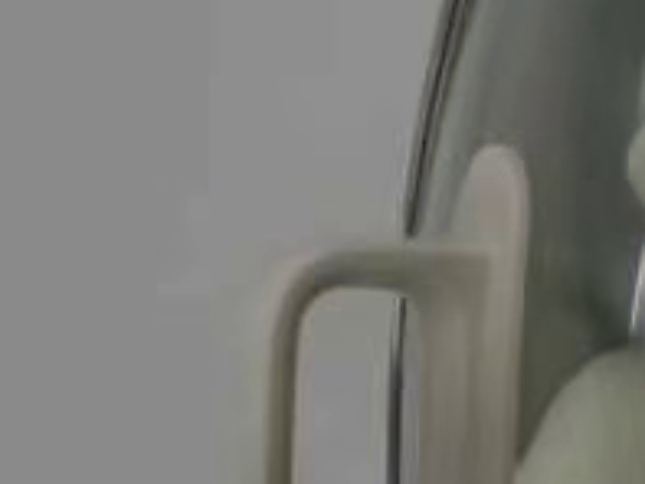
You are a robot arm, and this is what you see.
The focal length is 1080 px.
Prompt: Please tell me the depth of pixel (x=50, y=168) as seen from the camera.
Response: 457 mm

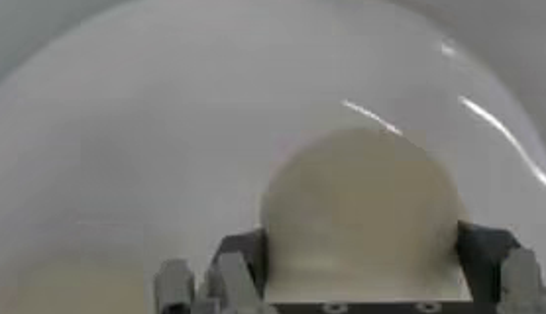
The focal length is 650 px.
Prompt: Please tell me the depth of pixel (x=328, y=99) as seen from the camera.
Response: 301 mm

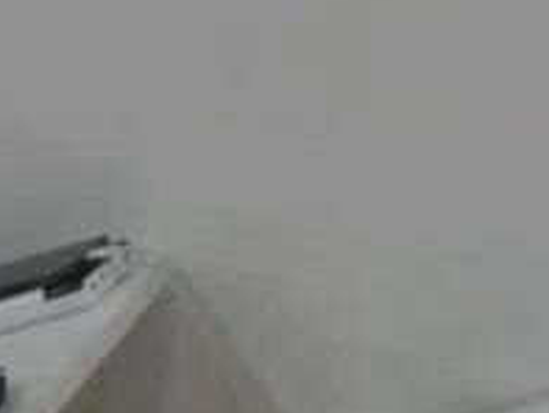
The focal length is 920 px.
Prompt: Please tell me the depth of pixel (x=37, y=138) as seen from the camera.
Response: 732 mm

